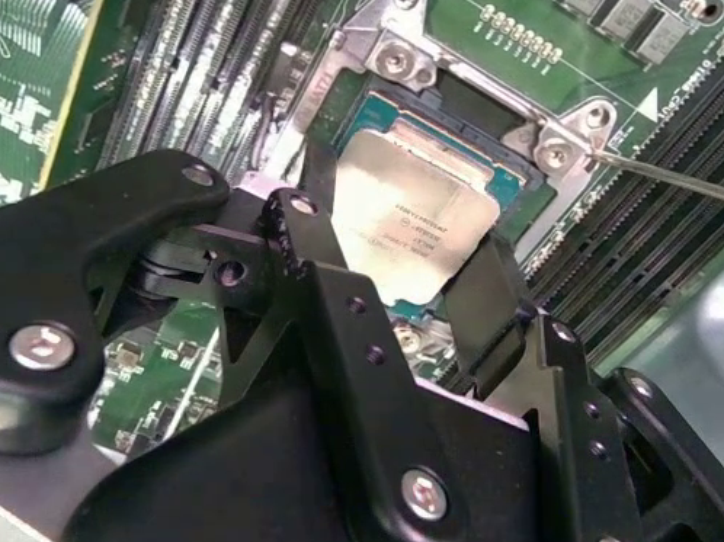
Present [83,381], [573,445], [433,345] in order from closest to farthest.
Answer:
[83,381]
[573,445]
[433,345]

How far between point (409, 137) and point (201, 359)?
0.343 feet

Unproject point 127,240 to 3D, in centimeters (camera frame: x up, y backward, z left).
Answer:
(0.5, -8.5, 3.5)

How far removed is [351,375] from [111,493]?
30 mm

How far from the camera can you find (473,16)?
0.130m

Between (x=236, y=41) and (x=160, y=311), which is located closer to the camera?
(x=160, y=311)

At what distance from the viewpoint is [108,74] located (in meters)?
0.122

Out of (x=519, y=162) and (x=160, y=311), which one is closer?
(x=160, y=311)

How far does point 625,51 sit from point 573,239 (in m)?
0.052

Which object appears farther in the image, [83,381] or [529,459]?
[529,459]

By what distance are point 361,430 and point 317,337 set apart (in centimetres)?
1.8

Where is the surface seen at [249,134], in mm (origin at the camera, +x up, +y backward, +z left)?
(35, -146, 29)

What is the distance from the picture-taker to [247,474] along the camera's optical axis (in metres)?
0.064

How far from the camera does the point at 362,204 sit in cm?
14.5

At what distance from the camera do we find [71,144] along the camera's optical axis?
12.2 cm

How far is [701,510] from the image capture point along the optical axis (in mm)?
94

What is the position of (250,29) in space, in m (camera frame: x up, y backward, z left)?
(0.056, -0.132, 0.026)

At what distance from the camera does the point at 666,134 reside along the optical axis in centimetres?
14.4

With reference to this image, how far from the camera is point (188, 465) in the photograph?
2.44 inches

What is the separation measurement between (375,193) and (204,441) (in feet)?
0.292

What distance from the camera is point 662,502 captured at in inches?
3.89

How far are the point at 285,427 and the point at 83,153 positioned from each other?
3.71 inches

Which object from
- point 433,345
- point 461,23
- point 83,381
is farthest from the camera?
point 433,345
